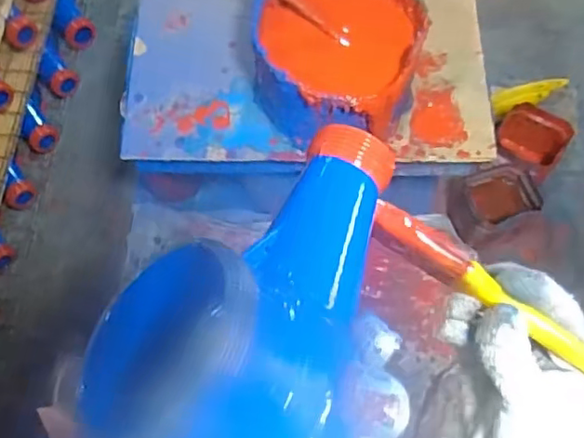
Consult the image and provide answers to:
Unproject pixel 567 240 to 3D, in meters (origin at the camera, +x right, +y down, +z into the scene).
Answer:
(0.372, 0.029, 0.799)

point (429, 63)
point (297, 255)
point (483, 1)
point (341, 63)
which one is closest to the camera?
point (297, 255)

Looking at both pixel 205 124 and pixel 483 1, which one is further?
pixel 483 1

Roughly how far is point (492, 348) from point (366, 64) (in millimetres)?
335

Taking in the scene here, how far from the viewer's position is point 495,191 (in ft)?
2.560

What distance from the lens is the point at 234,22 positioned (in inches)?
25.99

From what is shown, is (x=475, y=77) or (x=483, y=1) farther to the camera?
(x=483, y=1)

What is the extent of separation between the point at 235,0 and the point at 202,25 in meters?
0.047

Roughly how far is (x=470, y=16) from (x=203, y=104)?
0.309 m

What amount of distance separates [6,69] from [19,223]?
0.706 feet

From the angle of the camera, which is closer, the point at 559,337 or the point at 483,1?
the point at 559,337

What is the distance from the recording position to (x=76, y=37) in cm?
88.8

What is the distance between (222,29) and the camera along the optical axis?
25.93 inches

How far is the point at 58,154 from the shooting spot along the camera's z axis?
87.1 cm

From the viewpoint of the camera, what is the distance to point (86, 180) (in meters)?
0.858

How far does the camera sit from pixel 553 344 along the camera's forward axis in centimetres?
32.0

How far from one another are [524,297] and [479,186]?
48.9cm

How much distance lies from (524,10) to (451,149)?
1.708 feet

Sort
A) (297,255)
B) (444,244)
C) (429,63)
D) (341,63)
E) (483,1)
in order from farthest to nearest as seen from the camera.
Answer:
(483,1)
(429,63)
(341,63)
(444,244)
(297,255)

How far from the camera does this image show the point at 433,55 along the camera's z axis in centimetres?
63.8

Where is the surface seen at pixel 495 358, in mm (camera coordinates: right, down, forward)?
(108, 75, 314)

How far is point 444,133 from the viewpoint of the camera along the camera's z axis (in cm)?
60.1

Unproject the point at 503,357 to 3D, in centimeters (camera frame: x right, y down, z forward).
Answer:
(11.2, 7.4, 31.3)
